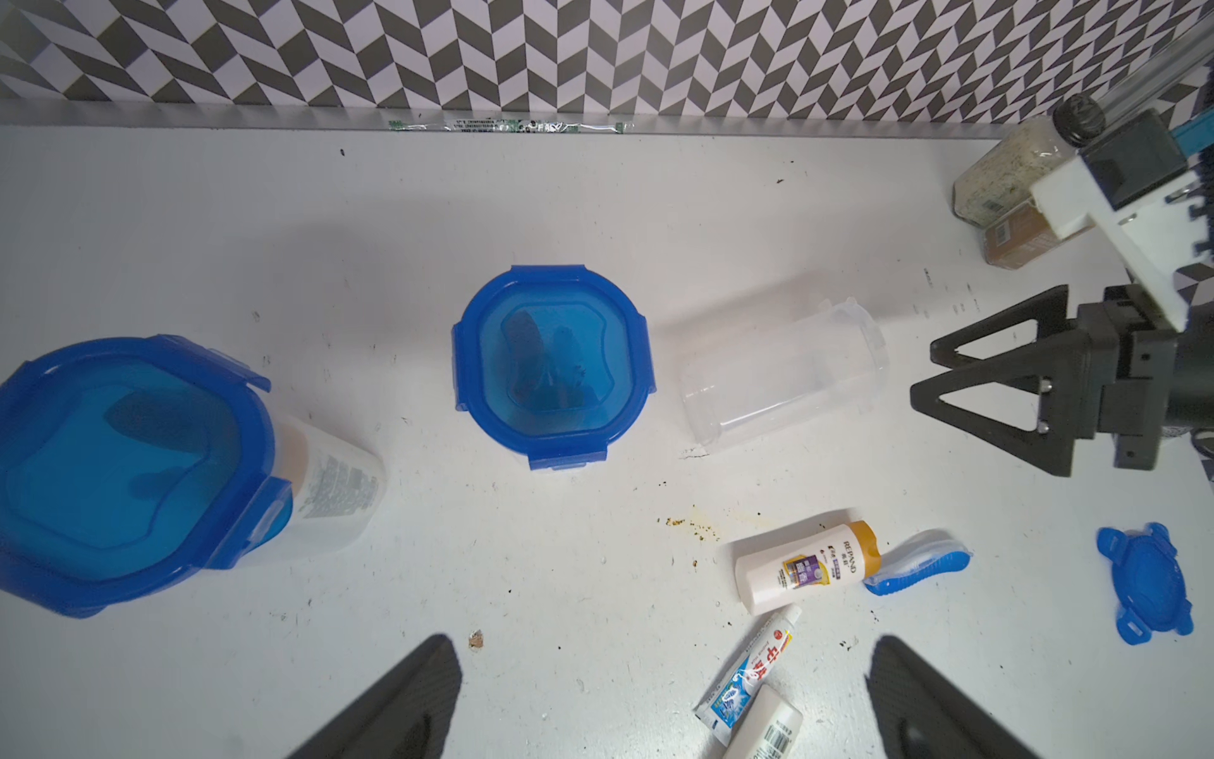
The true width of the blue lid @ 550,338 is 9 centimetres.
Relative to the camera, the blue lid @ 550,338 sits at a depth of 20 centimetres.
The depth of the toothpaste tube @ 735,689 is 31 centimetres.
